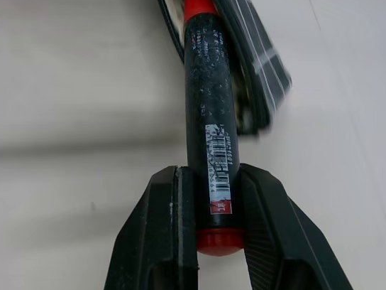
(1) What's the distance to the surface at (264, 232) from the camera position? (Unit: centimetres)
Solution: Somewhere near 6.5 centimetres.
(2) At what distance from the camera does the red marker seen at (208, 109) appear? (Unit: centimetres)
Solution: It's roughly 9.4 centimetres from the lens.
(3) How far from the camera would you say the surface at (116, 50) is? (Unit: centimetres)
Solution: 16.4 centimetres or so.
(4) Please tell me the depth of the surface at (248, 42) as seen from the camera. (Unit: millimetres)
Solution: Approximately 120 millimetres.
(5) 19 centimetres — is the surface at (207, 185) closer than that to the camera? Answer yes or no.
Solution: Yes.
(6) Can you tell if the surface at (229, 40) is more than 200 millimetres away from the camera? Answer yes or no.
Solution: No.
